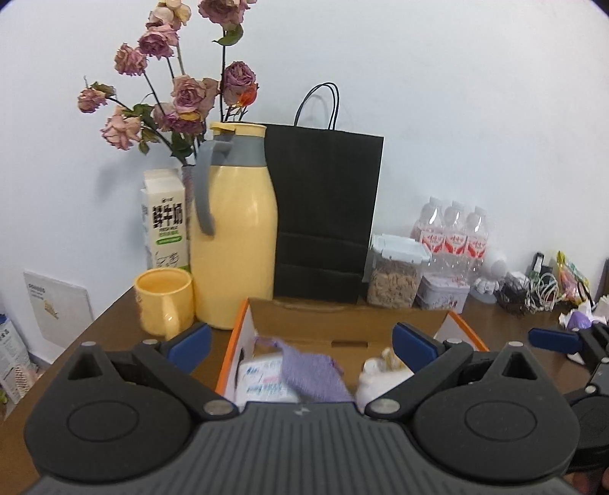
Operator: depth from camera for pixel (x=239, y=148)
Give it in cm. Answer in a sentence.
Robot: Looking through the camera, pixel (x=239, y=148) is about 37.4 cm away.
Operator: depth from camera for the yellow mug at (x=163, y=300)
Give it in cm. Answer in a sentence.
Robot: Looking through the camera, the yellow mug at (x=163, y=300) is about 36.3 cm away.
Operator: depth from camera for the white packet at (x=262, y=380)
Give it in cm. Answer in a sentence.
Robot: Looking through the camera, the white packet at (x=262, y=380) is about 26.9 cm away.
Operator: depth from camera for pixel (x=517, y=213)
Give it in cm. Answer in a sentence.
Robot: Looking through the camera, pixel (x=517, y=213) is about 60.6 cm away.
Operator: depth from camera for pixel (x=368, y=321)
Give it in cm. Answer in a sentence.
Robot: Looking through the camera, pixel (x=368, y=321) is about 41.8 cm away.
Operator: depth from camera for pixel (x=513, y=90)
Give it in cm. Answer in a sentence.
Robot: Looking through the camera, pixel (x=513, y=90) is about 49.3 cm away.
